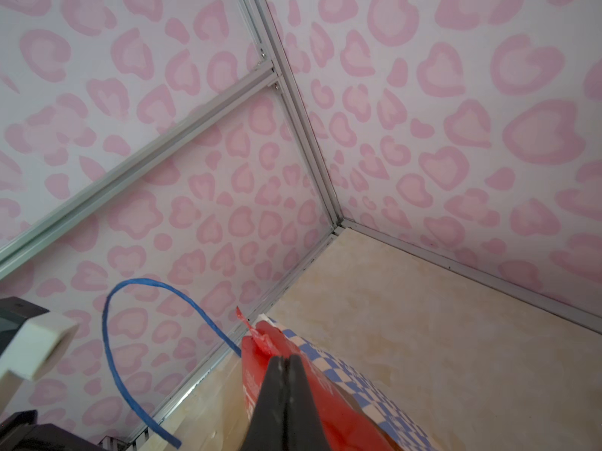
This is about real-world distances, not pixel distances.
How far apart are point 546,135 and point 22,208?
0.693m

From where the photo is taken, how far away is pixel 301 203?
67.3cm

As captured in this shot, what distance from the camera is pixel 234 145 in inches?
20.52

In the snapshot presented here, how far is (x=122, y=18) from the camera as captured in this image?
361mm

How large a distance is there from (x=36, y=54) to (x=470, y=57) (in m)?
0.553

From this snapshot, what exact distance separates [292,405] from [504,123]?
1.269 feet

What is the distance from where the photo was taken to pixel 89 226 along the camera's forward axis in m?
0.405

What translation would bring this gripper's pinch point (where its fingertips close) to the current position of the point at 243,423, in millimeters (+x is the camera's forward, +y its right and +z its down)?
(130, -45, 117)

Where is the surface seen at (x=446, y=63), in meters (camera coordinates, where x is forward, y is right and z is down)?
(0.324, 0.176, -0.186)

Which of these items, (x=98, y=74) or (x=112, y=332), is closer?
(x=98, y=74)

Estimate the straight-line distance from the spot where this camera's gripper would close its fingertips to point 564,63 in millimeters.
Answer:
361

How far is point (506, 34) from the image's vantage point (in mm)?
272

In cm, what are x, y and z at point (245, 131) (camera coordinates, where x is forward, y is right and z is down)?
(52.6, -11.8, -18.6)

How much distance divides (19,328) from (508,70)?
46.6 centimetres

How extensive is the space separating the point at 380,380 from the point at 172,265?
0.435m

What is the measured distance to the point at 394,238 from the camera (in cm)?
60.7

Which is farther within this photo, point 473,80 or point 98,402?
point 98,402

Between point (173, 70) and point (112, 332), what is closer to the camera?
point (173, 70)

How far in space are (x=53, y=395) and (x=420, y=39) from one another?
807 mm

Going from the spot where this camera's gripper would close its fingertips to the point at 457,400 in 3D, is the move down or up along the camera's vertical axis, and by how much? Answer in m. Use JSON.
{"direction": "down", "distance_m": 0.174}

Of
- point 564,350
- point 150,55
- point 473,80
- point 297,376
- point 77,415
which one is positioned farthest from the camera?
point 77,415

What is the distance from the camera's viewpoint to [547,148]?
1.011 ft

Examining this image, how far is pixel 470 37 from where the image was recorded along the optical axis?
29.4 centimetres

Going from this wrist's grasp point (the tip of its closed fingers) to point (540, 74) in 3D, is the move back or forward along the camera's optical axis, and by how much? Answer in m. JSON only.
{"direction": "forward", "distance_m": 0.181}

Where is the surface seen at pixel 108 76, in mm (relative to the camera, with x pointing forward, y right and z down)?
(368, -297, -216)

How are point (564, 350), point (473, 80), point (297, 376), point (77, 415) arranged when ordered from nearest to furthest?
1. point (297, 376)
2. point (473, 80)
3. point (564, 350)
4. point (77, 415)

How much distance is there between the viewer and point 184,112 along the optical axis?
0.445 meters
